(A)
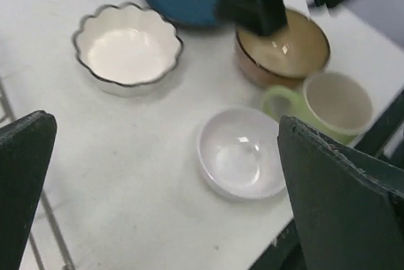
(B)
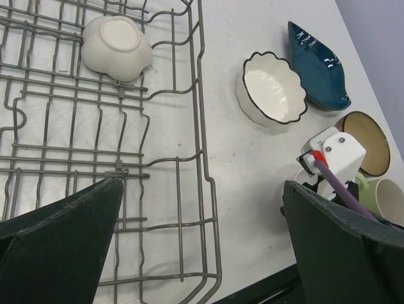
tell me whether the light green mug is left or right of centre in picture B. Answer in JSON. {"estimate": "right"}
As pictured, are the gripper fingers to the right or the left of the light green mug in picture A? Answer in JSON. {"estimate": "left"}
